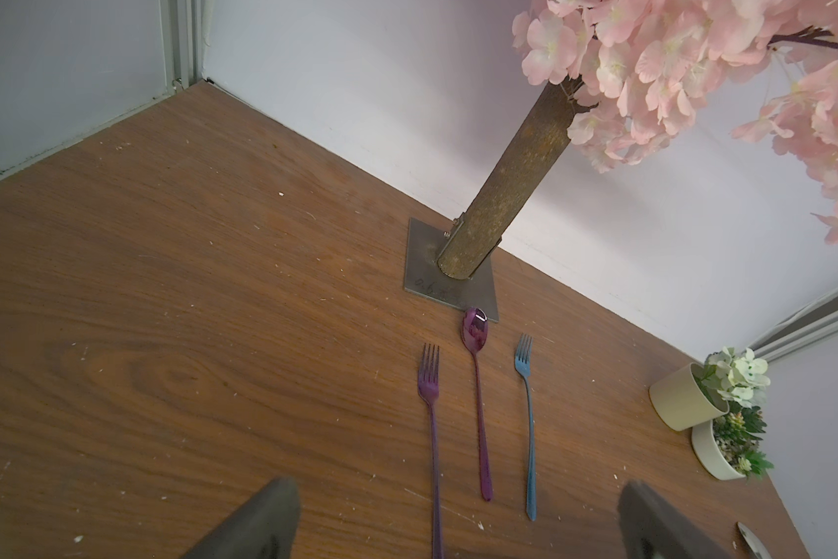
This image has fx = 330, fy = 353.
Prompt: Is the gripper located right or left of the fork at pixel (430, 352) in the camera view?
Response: Right

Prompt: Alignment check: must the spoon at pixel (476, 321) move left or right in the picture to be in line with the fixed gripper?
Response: Left

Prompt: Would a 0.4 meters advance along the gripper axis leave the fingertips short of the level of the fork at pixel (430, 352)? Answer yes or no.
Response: No

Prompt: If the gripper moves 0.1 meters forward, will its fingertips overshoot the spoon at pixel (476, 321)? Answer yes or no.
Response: No

